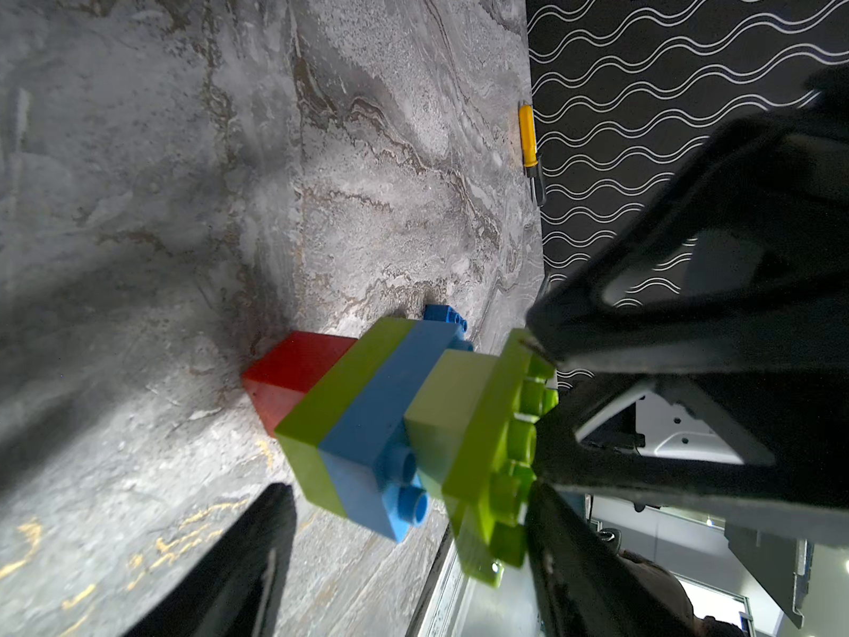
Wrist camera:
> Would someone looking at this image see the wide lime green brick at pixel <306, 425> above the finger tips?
yes
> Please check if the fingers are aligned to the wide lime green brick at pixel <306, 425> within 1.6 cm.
no
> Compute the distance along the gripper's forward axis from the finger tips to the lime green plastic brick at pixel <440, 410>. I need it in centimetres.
about 1.5 cm
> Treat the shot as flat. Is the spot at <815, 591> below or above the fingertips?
below
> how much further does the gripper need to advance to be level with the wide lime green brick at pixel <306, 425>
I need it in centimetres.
about 1.9 cm
